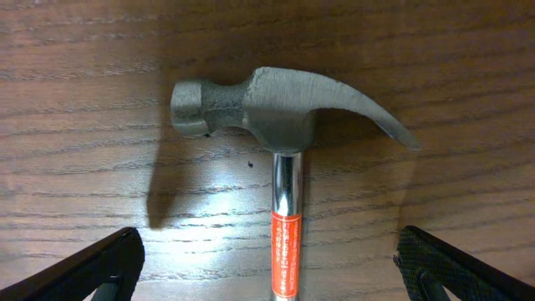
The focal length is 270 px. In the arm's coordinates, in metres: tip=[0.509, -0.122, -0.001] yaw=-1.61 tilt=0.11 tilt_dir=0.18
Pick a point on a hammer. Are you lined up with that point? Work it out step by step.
Hammer: at (284, 113)
Going straight down, the gripper lands at: (265, 234)
Error right in the picture ~ 0.006 m
Error up in the picture ~ 0.049 m
Picture right, in the arm's axes = (cos(yaw), sin(yaw)) = (cos(-1.61), sin(-1.61)) = (-0.039, -0.999)
Picture up, in the arm's axes = (-sin(yaw), cos(yaw)) = (0.999, -0.039)
Move = error right * picture right + error up * picture up = 0.006 * (-0.039, -0.999) + 0.049 * (0.999, -0.039) = (0.049, -0.008) m
New position = tip + move = (0.509, -0.122) + (0.049, -0.008) = (0.558, -0.130) m
Distance to move = sqrt(0.049**2 + (-0.008)**2) = 0.050 m
Lined up (within 0.02 m)? 0.050 >= 0.02, so no
